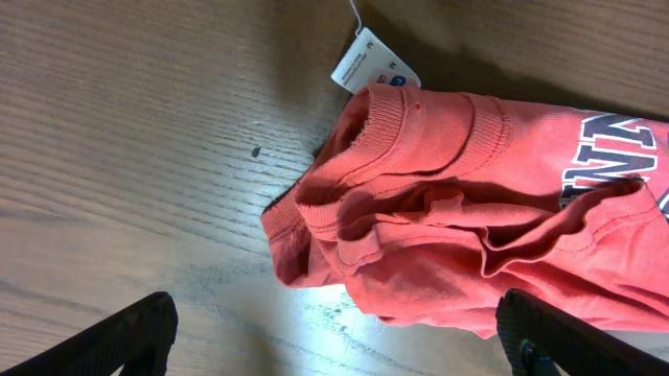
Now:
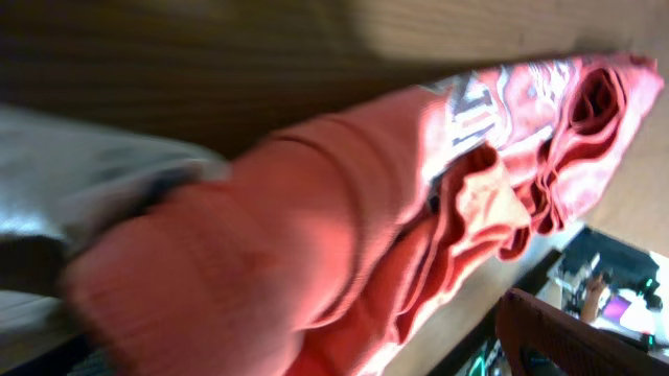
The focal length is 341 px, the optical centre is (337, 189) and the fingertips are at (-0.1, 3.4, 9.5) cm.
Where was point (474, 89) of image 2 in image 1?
[628, 124]
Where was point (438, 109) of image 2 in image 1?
[573, 119]
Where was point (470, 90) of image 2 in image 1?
[622, 123]
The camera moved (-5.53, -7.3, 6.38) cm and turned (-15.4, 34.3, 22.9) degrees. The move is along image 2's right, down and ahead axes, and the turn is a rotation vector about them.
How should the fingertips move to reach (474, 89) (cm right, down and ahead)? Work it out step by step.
In image 1: (628, 124)
Lens distortion: small
Without the rotation = (628, 124) rotated by (15.4, -34.3, -22.9) degrees = (336, -11)
Shift in x = 336 - 474 = -138 px
Pixels from centre = 336 - 337 = -1 px
Depth = (focal length * move right - pixels from centre * move ahead) / shift = (341 * (-5.53) - (-1) * 6.38) / (-138) = (-1885.73 - (-6.38)) / (-138) = -1879.35 / (-138) = 13.6 cm
Right of the camera = (x - centre x) * depth / focal length = (474 - 337) * 13.6 / 341 = 5.5 cm
Down from the camera = (y - centre y) * depth / focal length = (89 - 189) * 13.6 / 341 = -4.0 cm
Offset = (right, down, depth) - fingertips = (5.5, -4.0, 13.6) - (-0.1, 3.4, 9.5) = (5.6, -7.4, 4.1) cm
Between the fingers? no
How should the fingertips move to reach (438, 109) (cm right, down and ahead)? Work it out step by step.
In image 1: (573, 119)
Lens distortion: small
Without the rotation = (573, 119) rotated by (15.4, -34.3, -22.9) degrees = (295, -9)
Shift in x = 295 - 438 = -143 px
Pixels from centre = 295 - 337 = -42 px
Depth = (focal length * move right - pixels from centre * move ahead) / shift = (341 * (-5.53) - (-42) * 6.38) / (-143) = (-1885.73 - (-267.96)) / (-143) = -1617.77 / (-143) = 11.3 cm
Right of the camera = (x - centre x) * depth / focal length = (438 - 337) * 11.3 / 341 = 3.3 cm
Down from the camera = (y - centre y) * depth / focal length = (109 - 189) * 11.3 / 341 = -2.7 cm
Offset = (right, down, depth) - fingertips = (3.3, -2.7, 11.3) - (-0.1, 3.4, 9.5) = (3.4, -6.1, 1.8) cm
Between the fingers? no
